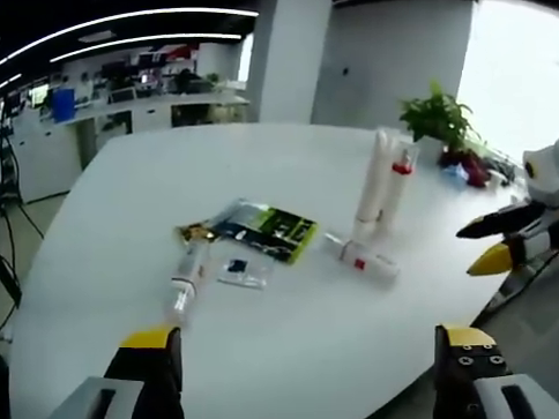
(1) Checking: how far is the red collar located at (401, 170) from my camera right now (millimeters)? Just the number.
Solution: 357
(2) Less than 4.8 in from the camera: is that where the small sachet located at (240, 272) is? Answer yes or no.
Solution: no
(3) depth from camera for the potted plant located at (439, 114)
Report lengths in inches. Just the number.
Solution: 32.9
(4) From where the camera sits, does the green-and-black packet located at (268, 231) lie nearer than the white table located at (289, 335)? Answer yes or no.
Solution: no
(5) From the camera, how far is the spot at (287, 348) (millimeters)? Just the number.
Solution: 217
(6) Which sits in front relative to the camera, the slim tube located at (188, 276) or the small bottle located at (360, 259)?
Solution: slim tube
